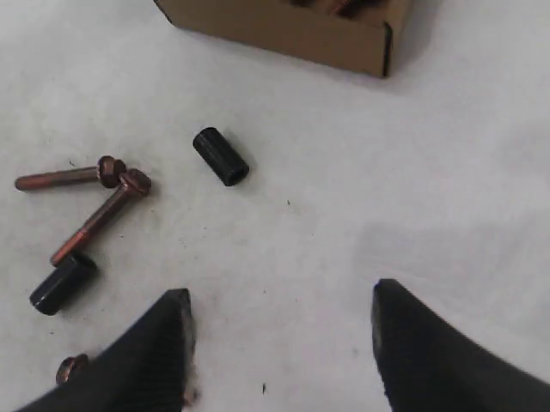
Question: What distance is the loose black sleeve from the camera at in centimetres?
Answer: 24.4

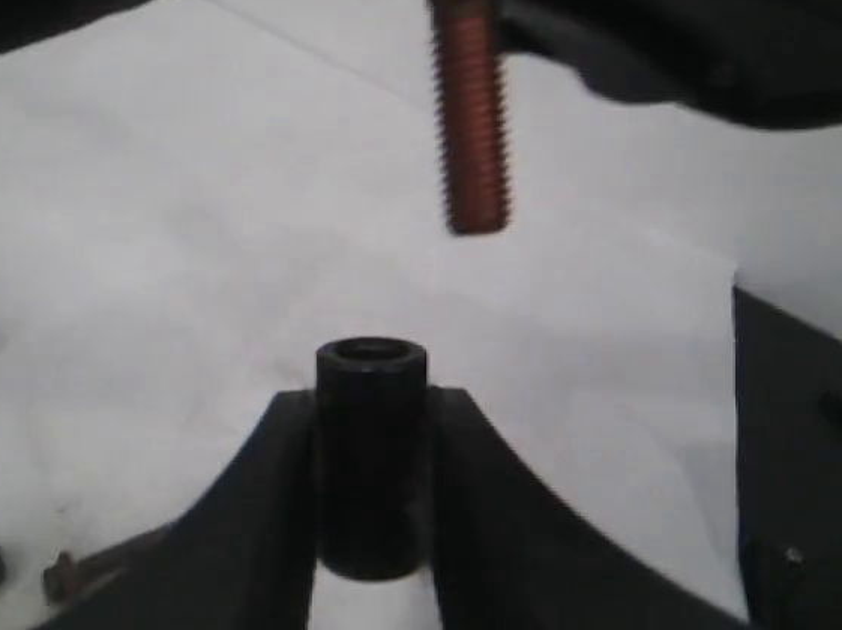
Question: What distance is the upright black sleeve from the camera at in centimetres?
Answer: 10.4

